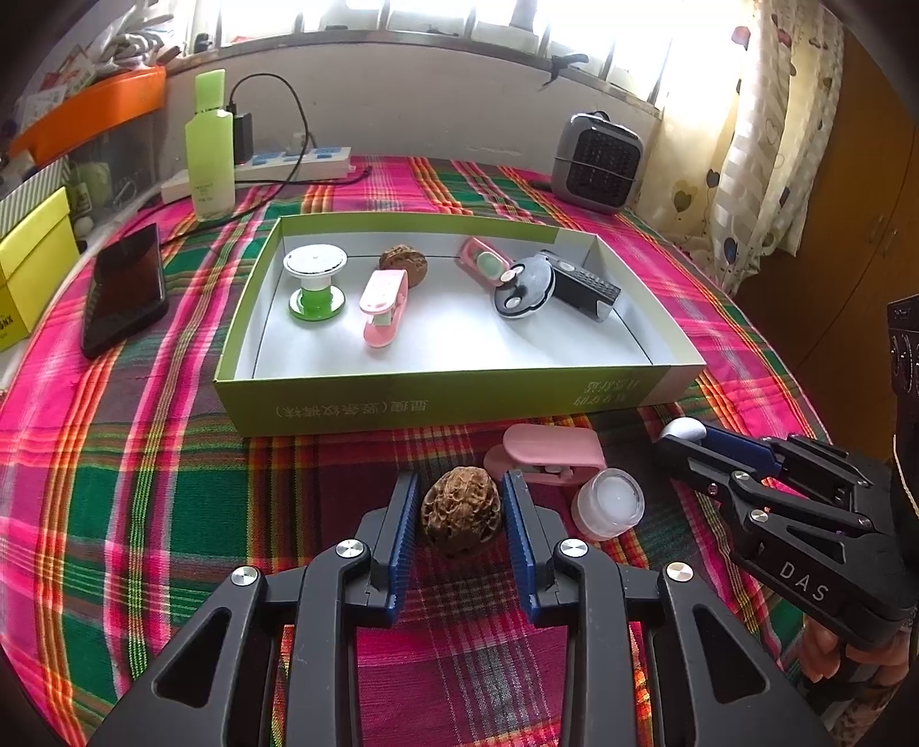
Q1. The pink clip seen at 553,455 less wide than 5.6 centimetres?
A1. yes

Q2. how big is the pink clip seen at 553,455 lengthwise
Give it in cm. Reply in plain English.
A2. End to end, the pink clip seen at 553,455 spans about 4.8 centimetres.

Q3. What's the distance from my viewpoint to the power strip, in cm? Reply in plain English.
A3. In camera coordinates, the power strip has a depth of 32.3 centimetres.

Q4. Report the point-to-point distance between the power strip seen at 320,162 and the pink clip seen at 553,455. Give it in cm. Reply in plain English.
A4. The actual distance between the power strip seen at 320,162 and the pink clip seen at 553,455 is close to 39.8 centimetres.

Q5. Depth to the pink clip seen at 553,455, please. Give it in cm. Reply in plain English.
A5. The pink clip seen at 553,455 is at a depth of 12.9 centimetres.

